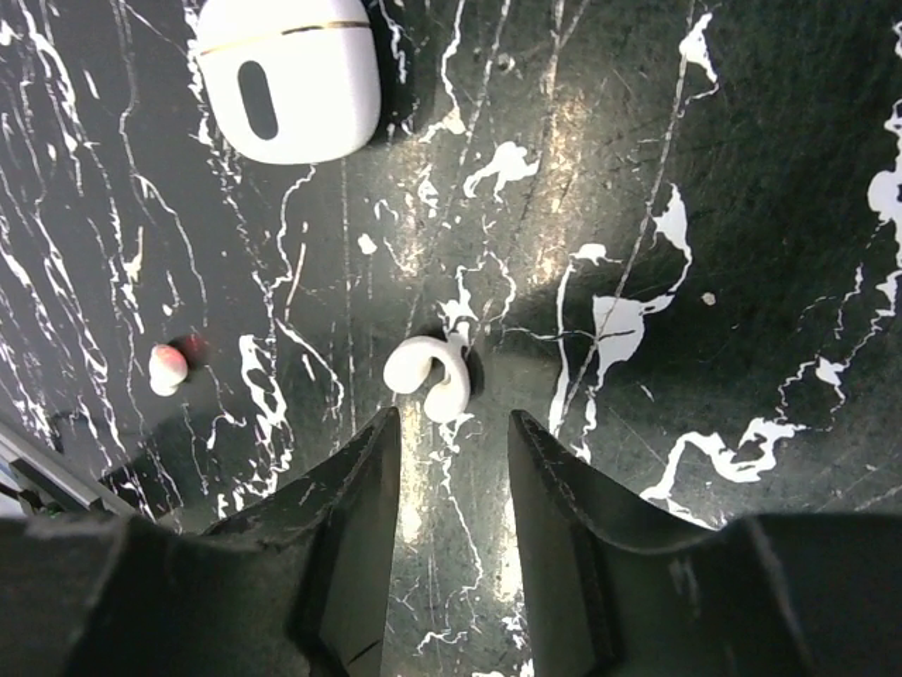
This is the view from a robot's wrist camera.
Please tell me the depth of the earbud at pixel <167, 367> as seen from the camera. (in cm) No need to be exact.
Roughly 26 centimeters.
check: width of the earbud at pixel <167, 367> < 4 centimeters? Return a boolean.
True
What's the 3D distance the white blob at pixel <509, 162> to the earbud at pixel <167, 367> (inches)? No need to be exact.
Roughly 8 inches.
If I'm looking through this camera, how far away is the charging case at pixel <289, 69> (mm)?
Roughly 130 millimeters.
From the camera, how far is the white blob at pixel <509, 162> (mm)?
Roughly 135 millimeters.
